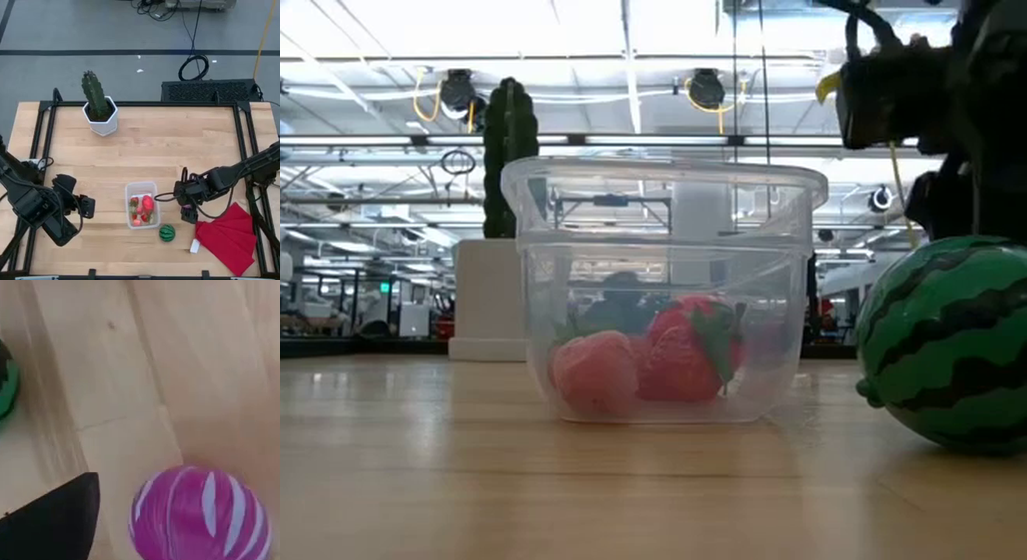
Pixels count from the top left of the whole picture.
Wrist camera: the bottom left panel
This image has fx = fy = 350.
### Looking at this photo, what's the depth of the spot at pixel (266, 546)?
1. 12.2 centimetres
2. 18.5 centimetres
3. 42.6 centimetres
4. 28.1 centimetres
1

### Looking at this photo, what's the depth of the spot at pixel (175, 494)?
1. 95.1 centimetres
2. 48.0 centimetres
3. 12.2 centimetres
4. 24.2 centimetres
3

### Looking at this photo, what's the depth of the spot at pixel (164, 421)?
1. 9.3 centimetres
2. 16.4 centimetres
2

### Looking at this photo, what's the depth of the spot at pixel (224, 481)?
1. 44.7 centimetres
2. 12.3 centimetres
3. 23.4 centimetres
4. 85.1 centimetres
2

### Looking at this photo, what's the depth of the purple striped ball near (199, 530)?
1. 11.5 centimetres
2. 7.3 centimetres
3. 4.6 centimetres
1

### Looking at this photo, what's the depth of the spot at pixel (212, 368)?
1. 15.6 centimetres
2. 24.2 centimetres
1

